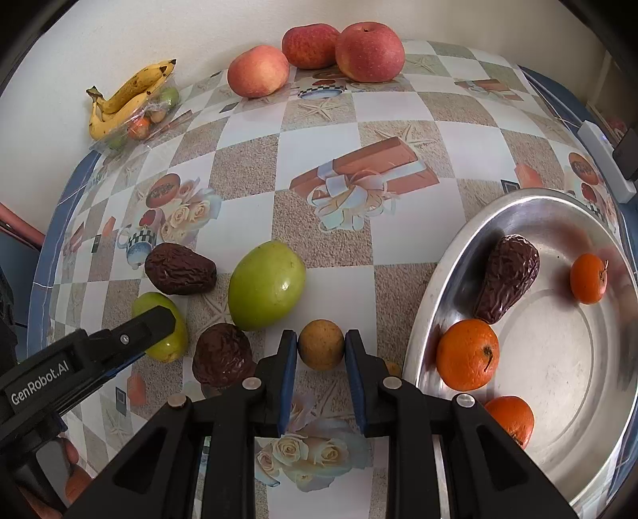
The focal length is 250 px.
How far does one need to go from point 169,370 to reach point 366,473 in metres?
0.150

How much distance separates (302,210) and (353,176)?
43 mm

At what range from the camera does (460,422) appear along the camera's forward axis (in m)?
0.055

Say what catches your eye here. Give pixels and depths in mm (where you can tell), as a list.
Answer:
- small tan round fruit [321, 344]: 112 mm
- patterned tablecloth [359, 120]: 172 mm
- dark wrinkled fruit [507, 278]: 101 mm
- silver tray [558, 447]

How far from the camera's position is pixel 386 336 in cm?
12.9

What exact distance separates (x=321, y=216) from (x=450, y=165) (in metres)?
0.102

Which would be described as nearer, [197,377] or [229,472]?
[229,472]

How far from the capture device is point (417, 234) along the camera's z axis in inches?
5.53

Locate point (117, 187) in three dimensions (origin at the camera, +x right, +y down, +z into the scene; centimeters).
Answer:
(-27.5, -12.0, 23.7)

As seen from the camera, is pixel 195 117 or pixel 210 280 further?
pixel 195 117

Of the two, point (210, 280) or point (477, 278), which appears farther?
point (210, 280)

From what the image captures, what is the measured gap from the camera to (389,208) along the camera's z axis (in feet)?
0.485

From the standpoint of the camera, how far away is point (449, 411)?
0.215ft

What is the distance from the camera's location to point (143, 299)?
5.37 inches

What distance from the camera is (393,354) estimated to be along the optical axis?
0.125 meters

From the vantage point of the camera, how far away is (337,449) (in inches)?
4.43

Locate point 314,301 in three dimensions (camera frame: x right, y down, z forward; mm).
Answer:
(-2, 16, 142)

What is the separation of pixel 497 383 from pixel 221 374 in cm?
15.6
